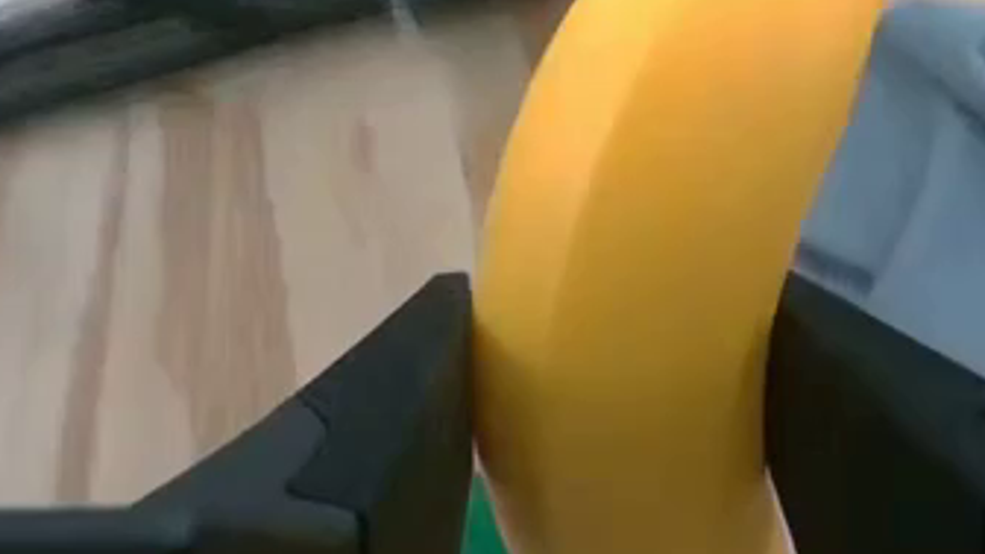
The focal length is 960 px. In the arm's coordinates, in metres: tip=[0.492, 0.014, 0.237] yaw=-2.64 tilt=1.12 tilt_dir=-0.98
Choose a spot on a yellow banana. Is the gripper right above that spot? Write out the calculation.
Yellow banana: at (681, 285)
Where the gripper would land: (614, 304)
Offset right in the image ≈ 0.008 m
Offset up in the image ≈ -0.010 m
Image right, in the arm's axes = (cos(yaw), sin(yaw)) = (cos(-2.64), sin(-2.64)) = (-0.877, -0.481)
Image up, in the arm's axes = (-sin(yaw), cos(yaw)) = (0.481, -0.877)
Move = offset right * image right + offset up * image up = 0.008 * (-0.877, -0.481) + (-0.010) * (0.481, -0.877) = (-0.012, 0.005) m
New position = tip + move = (0.492, 0.014) + (-0.012, 0.005) = (0.480, 0.019) m
Length of the move = sqrt((-0.012)^2 + 0.005^2) = 0.013 m
Lined up (within 0.02 m)? 0.013 < 0.02, so yes
